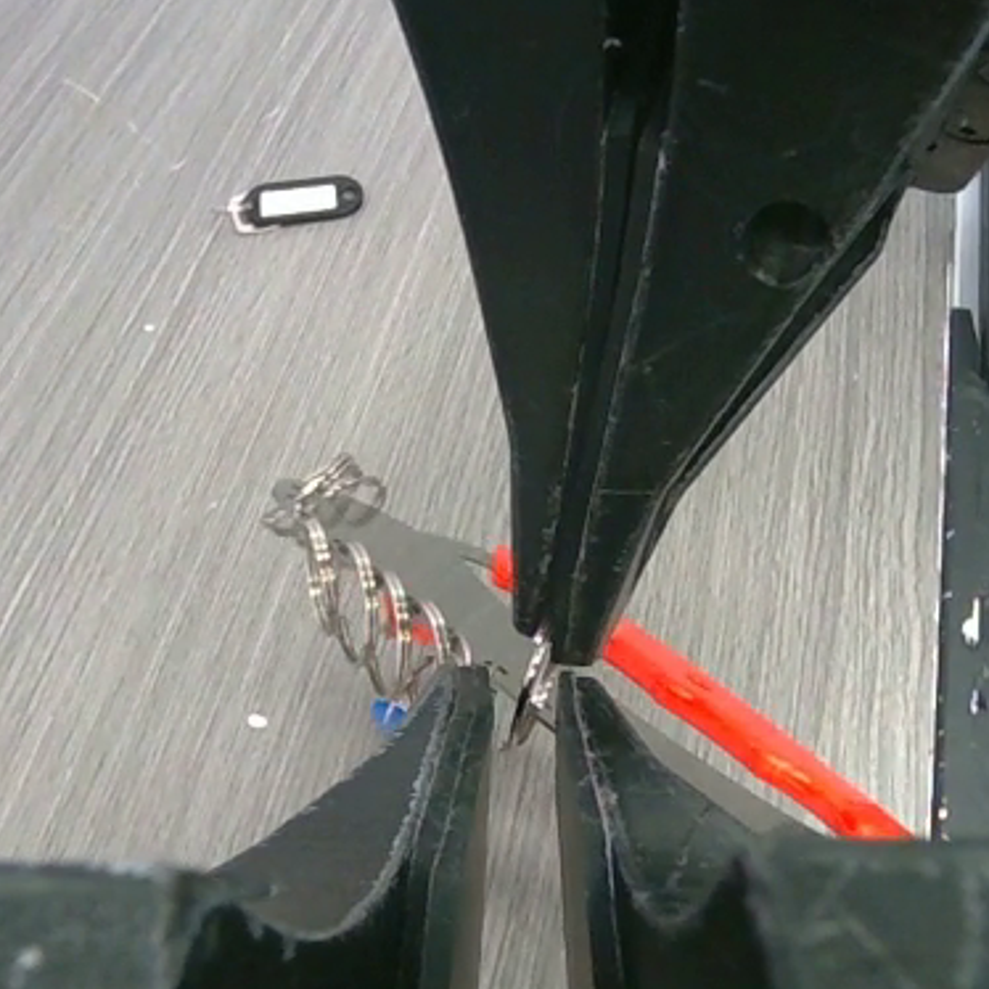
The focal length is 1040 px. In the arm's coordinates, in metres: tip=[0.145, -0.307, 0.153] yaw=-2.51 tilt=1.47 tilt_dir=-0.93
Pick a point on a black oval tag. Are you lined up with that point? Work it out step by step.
Black oval tag: pixel (297, 199)
Spot straight below the gripper: (566, 939)
Offset right in the picture ≈ -0.100 m
Offset up in the picture ≈ 0.288 m
Picture right, in the arm's axes = (cos(yaw), sin(yaw)) = (cos(-2.51), sin(-2.51)) = (-0.807, -0.590)
Picture up, in the arm's axes = (-sin(yaw), cos(yaw)) = (0.590, -0.807)
Move = offset right × picture right + offset up × picture up = -0.100 × (-0.807, -0.590) + 0.288 × (0.590, -0.807) = (0.251, -0.173) m
Goal = tip + move = (0.145, -0.307) + (0.251, -0.173) = (0.396, -0.480) m
Distance to move = √(0.251² + (-0.173)²) = 0.305 m
Lined up (within 0.02 m)? 0.305 ≥ 0.02, so no
